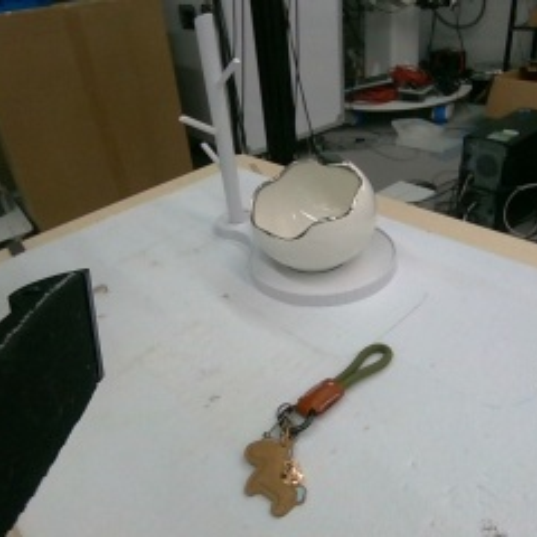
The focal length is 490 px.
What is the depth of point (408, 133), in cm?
279.0
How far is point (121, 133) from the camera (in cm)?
207.2
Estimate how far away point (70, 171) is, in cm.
201.8
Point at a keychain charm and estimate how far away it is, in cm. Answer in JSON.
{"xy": [276, 482], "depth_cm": 32.8}
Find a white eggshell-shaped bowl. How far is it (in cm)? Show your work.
Location: (314, 204)
Endpoints: (251, 215), (374, 215)
Apparent size = 374 - 251 = 123 px
Actual size ≈ 13.1 cm
Depth = focal length · actual size / apparent size = 490 · 13.1 / 123 = 52.2 cm
